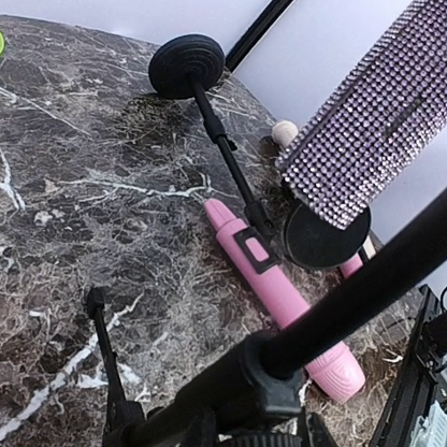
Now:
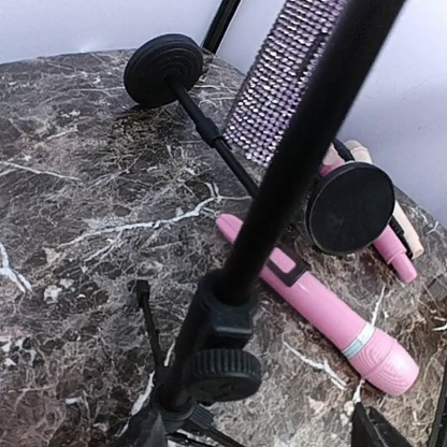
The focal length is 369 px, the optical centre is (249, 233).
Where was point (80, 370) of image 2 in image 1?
[50, 289]
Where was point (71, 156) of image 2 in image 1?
[87, 114]
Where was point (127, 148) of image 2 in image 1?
[137, 124]
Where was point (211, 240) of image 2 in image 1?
[194, 220]
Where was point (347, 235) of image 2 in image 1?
[319, 251]
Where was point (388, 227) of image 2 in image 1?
[357, 255]
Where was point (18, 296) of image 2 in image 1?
[11, 210]
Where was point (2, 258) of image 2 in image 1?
[5, 175]
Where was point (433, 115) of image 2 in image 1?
[420, 172]
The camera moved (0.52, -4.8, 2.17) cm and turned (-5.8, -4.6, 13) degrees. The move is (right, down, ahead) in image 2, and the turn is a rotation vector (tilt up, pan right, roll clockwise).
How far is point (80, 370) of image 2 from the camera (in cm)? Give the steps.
Match in image 1: (50, 289)
Lens distortion: too large to triangulate
Estimated depth ~ 21.5 cm
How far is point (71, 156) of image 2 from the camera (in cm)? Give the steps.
Match in image 1: (87, 114)
Lens distortion: too large to triangulate
Estimated depth ~ 34.8 cm
